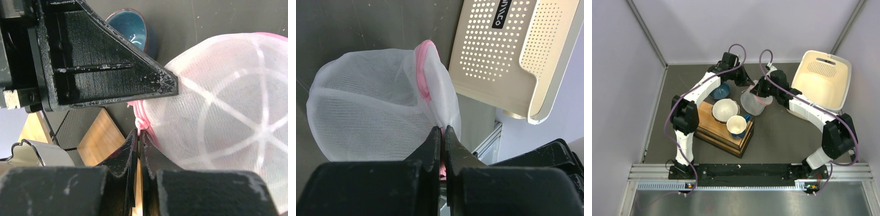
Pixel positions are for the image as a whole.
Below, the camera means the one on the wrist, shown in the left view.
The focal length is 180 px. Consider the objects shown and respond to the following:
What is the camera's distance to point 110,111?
16.99 inches

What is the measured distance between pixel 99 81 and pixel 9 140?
0.720 metres

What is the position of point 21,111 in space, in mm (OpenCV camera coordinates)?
(-456, 9, 647)

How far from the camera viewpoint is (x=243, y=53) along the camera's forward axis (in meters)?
0.120

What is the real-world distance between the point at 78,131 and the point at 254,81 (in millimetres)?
410

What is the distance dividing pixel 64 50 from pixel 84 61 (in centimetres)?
1.4

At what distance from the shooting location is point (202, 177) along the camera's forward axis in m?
0.033

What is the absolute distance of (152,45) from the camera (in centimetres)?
32.0

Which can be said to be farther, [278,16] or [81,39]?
[278,16]

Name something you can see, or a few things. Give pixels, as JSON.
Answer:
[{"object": "mesh", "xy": [224, 121]}]

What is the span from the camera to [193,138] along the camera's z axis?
0.125 meters

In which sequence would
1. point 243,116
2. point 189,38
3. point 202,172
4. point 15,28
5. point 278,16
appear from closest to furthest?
point 202,172 → point 15,28 → point 243,116 → point 278,16 → point 189,38

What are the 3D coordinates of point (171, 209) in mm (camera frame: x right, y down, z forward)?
(5, 17, 29)

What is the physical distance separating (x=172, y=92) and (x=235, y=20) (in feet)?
0.752

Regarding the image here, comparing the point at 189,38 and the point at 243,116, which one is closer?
the point at 243,116

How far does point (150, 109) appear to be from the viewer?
5.18 inches

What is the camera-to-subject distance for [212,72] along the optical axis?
12.1 centimetres

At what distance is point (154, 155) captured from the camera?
91mm
